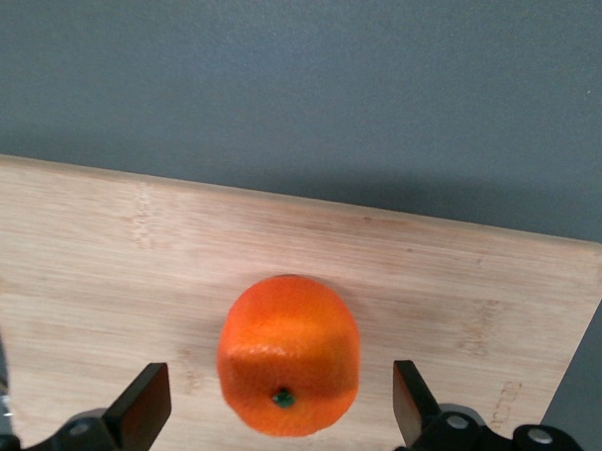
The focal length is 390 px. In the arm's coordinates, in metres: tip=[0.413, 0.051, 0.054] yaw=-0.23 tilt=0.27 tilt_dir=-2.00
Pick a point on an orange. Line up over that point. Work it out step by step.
Orange: at (289, 356)
Spot straight below the gripper: (282, 386)
Offset right in the image: about 0.004 m
Offset up in the image: about 0.018 m
Image right, in the arm's axes = (cos(yaw), sin(yaw)) = (cos(-0.23), sin(-0.23)) = (0.974, -0.228)
Image up, in the arm's axes = (-sin(yaw), cos(yaw)) = (0.228, 0.974)
Move = offset right * image right + offset up * image up = 0.004 * (0.974, -0.228) + 0.018 * (0.228, 0.974) = (0.008, 0.017) m
Goal = tip + move = (0.413, 0.051) + (0.008, 0.017) = (0.421, 0.068) m
Length of the move = sqrt(0.008^2 + 0.017^2) = 0.019 m
Already lined up (within 0.02 m)? 0.019 < 0.02, so yes
